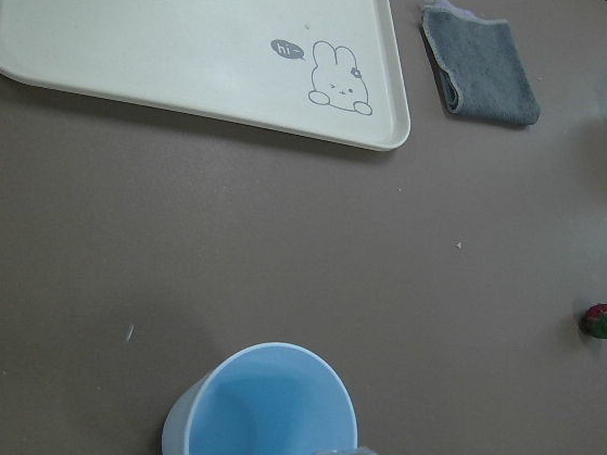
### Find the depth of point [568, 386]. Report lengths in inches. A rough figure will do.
16

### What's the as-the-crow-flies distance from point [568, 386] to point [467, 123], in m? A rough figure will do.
0.25

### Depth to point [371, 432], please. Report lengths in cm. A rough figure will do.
32

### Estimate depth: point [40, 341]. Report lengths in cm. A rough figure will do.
25

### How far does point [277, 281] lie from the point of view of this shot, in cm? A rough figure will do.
32

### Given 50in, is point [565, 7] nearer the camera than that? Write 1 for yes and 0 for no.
1

